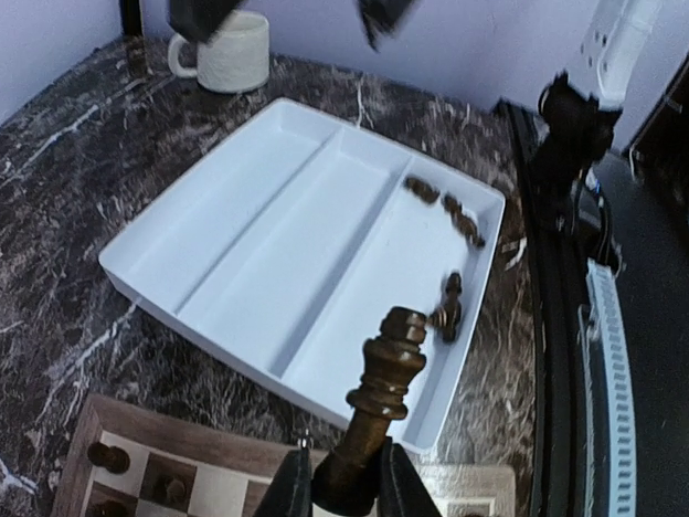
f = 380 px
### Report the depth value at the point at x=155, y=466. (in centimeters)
About 18cm

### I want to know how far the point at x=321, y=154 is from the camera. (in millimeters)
About 372mm

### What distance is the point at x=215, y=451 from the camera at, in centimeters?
About 19cm

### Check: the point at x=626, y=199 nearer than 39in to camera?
Yes

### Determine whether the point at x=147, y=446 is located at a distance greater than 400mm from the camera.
No

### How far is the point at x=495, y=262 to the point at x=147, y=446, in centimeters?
About 33cm

